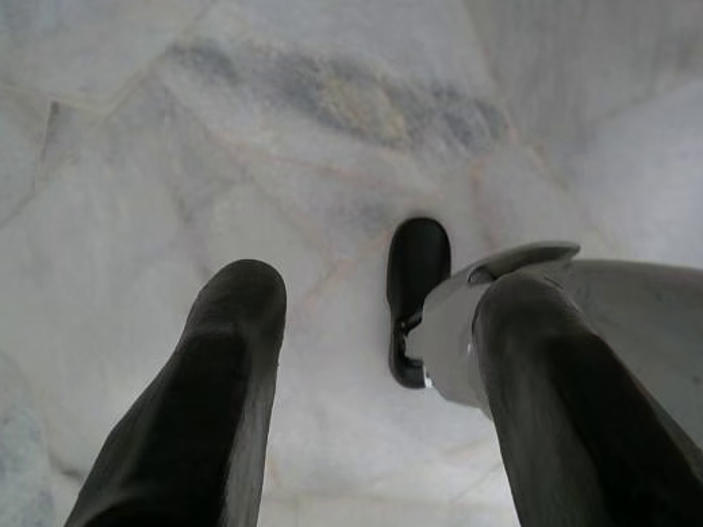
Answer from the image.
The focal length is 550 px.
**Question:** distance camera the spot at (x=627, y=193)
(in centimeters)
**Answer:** 62

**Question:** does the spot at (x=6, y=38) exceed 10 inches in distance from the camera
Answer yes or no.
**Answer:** Yes.

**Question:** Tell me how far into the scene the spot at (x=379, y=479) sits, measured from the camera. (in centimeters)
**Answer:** 67

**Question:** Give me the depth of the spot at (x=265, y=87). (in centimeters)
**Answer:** 62

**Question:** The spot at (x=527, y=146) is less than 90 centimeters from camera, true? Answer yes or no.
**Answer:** Yes.

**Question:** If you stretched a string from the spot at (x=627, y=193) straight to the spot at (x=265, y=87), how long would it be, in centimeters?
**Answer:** 43

